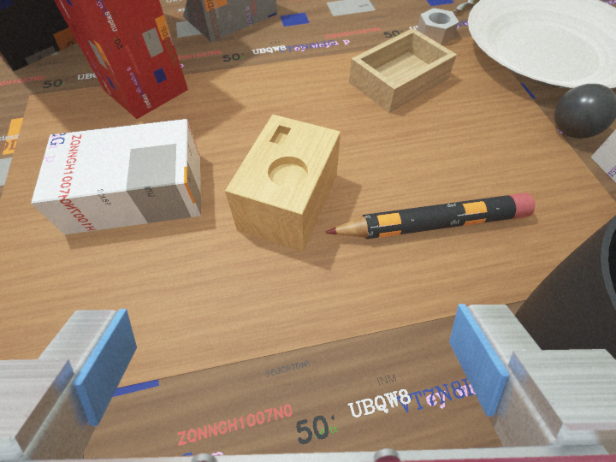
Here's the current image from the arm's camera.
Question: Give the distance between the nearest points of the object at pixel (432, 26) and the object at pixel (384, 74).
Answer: 2.4 centimetres

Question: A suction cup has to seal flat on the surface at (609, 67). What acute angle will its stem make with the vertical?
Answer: 27°

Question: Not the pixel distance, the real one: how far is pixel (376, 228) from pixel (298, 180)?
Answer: 5.9 centimetres

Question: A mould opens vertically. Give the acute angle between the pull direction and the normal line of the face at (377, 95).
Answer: 90°

